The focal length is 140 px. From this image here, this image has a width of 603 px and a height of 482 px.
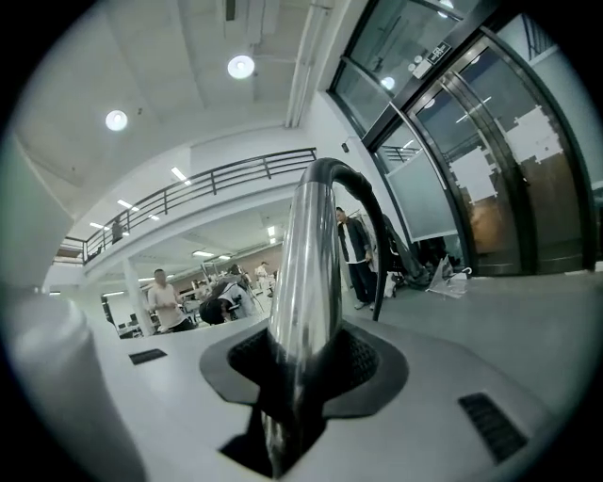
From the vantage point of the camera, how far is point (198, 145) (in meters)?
2.748

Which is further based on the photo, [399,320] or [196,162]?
[196,162]

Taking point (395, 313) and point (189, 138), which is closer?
point (395, 313)

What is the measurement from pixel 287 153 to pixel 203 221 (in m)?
2.484

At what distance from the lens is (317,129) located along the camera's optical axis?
2877mm

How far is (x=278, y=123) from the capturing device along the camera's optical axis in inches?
126.59

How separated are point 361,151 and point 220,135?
3.445 m

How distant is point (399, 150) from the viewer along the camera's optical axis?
1793 millimetres

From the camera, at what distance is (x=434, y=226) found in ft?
5.480

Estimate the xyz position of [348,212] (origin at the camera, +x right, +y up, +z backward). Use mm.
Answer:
(951, 707, -3037)

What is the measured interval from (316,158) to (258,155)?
143.2 centimetres

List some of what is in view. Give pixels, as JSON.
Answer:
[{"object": "shiny tube", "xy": [306, 274]}, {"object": "black hose", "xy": [368, 196]}]

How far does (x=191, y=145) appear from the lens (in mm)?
2632

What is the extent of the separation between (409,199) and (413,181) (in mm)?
297

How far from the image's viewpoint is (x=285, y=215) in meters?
4.450

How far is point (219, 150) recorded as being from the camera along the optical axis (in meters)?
2.841

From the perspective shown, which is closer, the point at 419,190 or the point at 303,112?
the point at 419,190

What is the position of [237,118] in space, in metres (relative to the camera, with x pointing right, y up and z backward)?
(-1.676, 3.148, -2.657)
